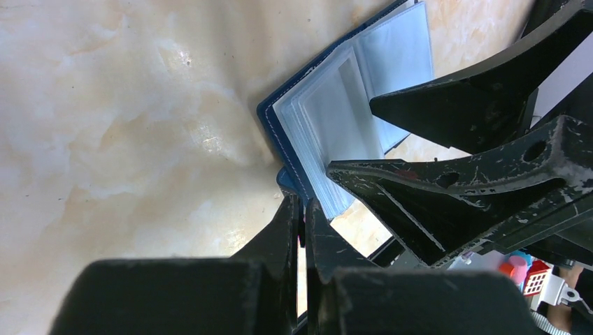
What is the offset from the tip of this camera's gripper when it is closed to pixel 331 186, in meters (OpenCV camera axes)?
(0.020, -0.007, 0.054)

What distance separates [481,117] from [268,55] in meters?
0.128

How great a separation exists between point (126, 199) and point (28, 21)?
0.072m

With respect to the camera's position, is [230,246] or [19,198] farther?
[230,246]

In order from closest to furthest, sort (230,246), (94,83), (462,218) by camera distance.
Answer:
(94,83), (462,218), (230,246)

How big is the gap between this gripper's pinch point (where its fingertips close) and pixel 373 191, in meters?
0.044

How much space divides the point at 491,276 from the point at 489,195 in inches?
3.83

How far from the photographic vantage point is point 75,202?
0.391ft

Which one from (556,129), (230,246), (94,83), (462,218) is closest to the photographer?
(556,129)

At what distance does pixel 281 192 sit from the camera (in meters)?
0.192

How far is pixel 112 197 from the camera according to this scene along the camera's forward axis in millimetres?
128

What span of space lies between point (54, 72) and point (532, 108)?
0.702 feet

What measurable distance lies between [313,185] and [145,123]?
102 millimetres

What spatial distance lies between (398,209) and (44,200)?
0.159 metres

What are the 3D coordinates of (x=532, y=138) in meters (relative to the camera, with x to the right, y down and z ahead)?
(0.076, -0.010, 0.099)

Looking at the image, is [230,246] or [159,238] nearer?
[159,238]

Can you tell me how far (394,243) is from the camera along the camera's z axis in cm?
32.0

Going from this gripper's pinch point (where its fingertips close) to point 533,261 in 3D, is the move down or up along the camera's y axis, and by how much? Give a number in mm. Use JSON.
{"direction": "down", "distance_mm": 226}

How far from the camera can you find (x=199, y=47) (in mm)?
136

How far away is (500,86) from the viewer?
6.23 inches

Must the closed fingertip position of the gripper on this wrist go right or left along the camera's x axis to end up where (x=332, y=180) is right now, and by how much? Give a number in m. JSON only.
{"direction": "right", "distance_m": 0.019}

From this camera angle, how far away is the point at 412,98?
0.619 ft

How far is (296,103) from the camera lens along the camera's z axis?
0.543ft

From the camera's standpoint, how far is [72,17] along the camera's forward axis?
0.342 ft

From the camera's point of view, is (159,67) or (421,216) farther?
(421,216)

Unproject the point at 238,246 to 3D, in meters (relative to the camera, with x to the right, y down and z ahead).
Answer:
(-0.037, 0.047, 0.181)

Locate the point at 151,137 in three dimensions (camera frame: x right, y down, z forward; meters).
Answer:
(-0.066, -0.013, 0.132)
